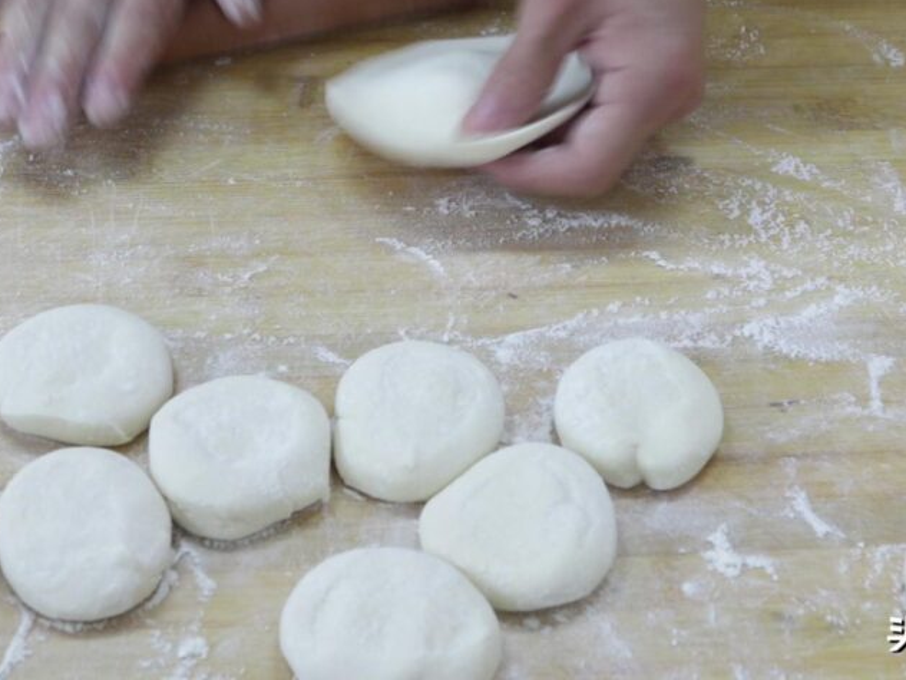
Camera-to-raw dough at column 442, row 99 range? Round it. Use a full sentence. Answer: The raw dough at column 442, row 99 sits 0.70 meters from the camera.
